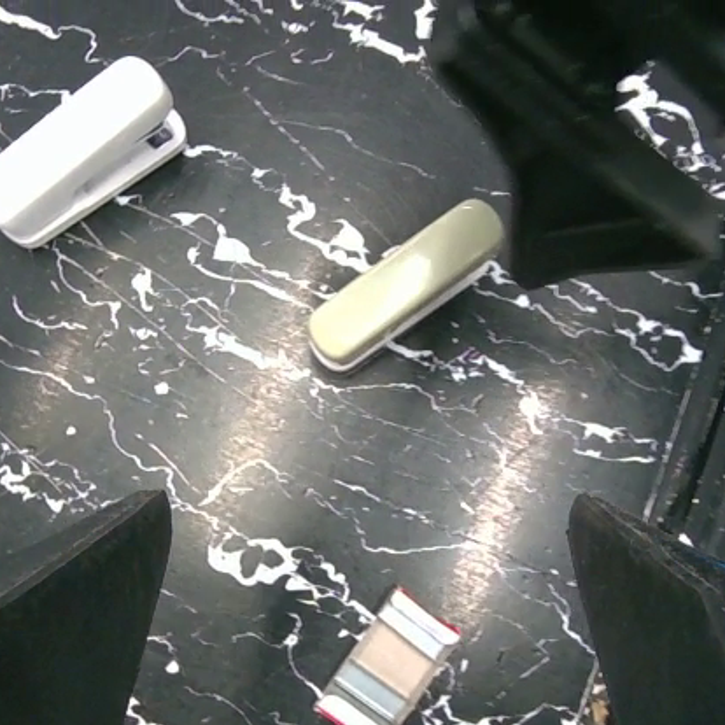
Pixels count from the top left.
- How far in the gripper's pointing direction does the white stapler lie beyond the fingertips? Use a full sentence.
- The fingertips would come level with the white stapler after a forward move of 22.4 centimetres.
- Whether the white stapler is to the gripper's right. Reply YES or NO.
- NO
